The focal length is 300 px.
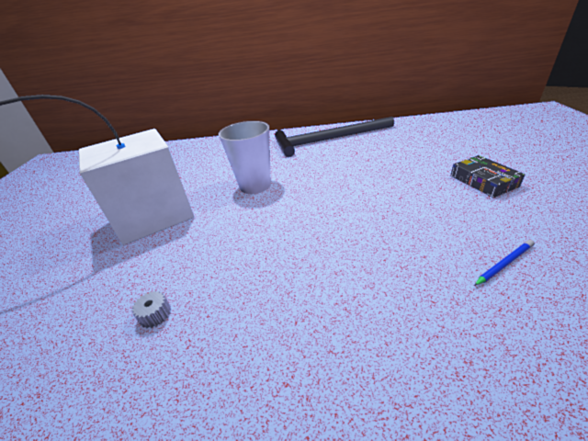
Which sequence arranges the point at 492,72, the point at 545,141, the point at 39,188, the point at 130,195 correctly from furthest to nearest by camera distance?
the point at 492,72
the point at 39,188
the point at 545,141
the point at 130,195

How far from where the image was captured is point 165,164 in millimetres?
456

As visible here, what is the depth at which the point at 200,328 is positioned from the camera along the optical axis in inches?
13.61

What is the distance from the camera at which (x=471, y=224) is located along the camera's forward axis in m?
0.44

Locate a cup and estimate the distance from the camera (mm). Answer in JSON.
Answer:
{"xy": [248, 154], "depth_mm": 511}

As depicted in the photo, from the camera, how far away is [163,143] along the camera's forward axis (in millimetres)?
453

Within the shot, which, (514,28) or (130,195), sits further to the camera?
(514,28)

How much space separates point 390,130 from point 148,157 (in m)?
0.57

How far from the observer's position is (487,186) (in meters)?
0.49

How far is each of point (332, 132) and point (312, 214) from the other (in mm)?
305

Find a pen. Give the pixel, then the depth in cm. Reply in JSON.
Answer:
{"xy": [504, 262], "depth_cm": 36.6}

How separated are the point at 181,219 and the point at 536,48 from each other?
0.97 metres

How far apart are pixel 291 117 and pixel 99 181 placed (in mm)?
578

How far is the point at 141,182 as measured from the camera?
0.45m

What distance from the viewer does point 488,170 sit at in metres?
0.51

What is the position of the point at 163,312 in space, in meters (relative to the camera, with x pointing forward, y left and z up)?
(0.355, 0.155, -0.110)

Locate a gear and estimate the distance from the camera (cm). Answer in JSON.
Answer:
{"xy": [152, 309], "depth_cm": 34.7}

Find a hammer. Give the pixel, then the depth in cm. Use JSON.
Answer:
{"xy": [328, 134], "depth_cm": 71.9}

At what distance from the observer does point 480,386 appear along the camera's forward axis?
0.881ft

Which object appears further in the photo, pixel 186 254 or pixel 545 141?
pixel 545 141

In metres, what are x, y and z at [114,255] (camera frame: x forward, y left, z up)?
(0.465, 0.280, -0.055)
